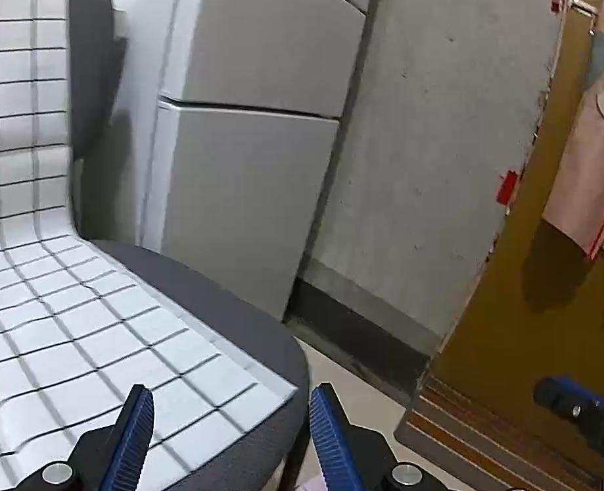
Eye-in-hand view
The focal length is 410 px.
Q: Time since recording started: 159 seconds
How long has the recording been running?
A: 159 seconds
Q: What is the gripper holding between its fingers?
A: Nothing
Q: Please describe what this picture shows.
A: A gripper's two fingers are in front of a chair draped with a checked cloth, with a fridge, a bare grey wall and a brownish-yellow panel behind it.
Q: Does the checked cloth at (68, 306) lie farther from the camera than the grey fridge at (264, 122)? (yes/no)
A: no
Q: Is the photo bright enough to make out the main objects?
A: Yes, bright enough
